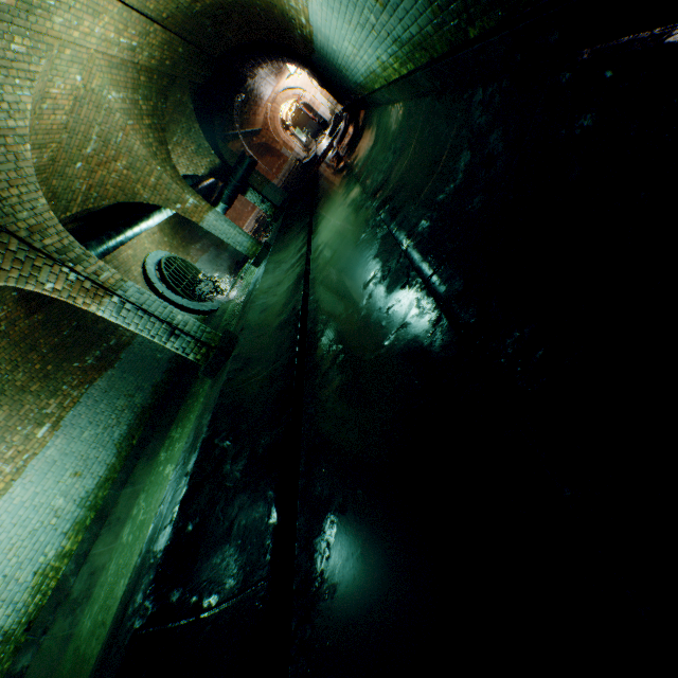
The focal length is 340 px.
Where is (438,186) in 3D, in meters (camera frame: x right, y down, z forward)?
(0.88, -1.35, 3.01)

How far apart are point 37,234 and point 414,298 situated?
193 inches

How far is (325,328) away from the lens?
3.96 m

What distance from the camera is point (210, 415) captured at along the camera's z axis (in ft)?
13.7

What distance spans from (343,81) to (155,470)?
35.6ft

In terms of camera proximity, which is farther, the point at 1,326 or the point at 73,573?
the point at 1,326

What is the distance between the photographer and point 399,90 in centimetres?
497

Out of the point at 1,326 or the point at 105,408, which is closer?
the point at 1,326

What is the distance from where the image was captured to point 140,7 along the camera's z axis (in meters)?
6.14

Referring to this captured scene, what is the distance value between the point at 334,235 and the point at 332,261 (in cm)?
108

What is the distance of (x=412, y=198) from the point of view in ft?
11.4

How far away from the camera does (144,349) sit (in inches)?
429

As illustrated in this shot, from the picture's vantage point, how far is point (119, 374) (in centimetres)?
966

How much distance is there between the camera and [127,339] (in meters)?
10.7

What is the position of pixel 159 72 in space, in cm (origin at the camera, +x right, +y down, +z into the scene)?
(-430, -638, 812)

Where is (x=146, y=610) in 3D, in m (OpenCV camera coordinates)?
(-1.40, 1.98, 2.47)

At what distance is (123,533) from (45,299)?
20.7ft

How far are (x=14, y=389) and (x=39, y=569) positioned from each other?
12.5 ft

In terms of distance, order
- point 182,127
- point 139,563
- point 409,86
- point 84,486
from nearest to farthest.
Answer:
point 139,563
point 409,86
point 84,486
point 182,127

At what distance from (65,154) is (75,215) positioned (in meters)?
2.14

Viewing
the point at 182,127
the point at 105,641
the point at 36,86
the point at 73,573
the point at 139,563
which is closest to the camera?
the point at 105,641

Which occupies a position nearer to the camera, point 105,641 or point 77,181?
point 105,641

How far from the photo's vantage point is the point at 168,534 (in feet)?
9.67
